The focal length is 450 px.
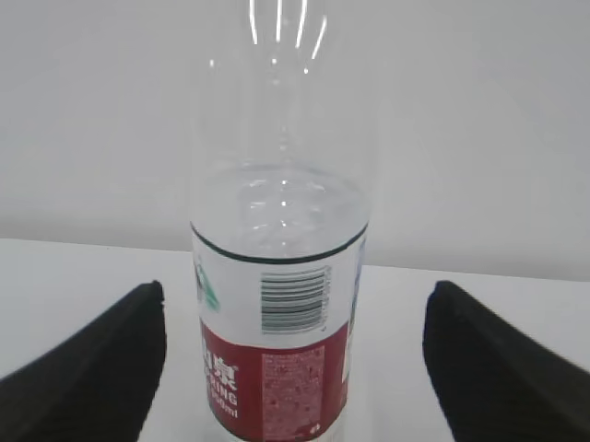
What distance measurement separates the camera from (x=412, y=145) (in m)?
0.319

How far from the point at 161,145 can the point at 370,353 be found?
20.7 cm

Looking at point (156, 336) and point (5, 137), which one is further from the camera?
point (5, 137)

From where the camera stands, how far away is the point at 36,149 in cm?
34.6

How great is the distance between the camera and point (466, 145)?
0.316 meters

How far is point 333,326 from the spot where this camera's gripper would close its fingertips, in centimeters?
4.1

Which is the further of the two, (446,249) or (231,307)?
(446,249)

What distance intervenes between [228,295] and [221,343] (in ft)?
0.080

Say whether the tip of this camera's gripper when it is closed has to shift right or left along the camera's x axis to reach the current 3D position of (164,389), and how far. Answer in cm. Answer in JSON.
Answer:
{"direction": "left", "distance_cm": 6.9}

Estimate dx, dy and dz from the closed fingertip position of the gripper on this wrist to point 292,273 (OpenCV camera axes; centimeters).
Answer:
(0.0, -0.5, 1.6)

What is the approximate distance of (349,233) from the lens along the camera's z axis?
360 millimetres

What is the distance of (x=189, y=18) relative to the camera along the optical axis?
0.288 m

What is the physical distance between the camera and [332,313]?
152 mm

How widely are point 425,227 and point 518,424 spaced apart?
0.933 feet

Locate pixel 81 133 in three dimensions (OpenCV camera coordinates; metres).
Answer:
(-0.159, -0.052, 0.337)

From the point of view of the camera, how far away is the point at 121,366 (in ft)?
0.299

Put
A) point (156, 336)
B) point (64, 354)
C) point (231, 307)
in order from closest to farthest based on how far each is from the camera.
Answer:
point (64, 354), point (156, 336), point (231, 307)

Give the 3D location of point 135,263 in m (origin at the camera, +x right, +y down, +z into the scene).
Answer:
(-0.119, 0.044, 0.337)

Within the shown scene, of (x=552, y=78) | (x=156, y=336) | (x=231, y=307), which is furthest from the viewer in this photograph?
(x=552, y=78)

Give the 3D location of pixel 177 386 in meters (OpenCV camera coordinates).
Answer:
(-0.064, 0.097, 0.244)

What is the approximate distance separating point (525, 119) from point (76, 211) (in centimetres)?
34.5

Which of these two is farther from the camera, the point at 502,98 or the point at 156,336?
the point at 502,98

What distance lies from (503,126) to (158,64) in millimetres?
237

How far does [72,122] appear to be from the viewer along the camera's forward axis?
0.332 metres

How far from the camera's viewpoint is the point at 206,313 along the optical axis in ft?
0.523

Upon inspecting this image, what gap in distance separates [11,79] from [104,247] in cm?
13.5

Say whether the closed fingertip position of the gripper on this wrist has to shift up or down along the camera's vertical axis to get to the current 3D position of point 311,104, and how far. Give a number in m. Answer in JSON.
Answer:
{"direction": "up", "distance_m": 0.094}
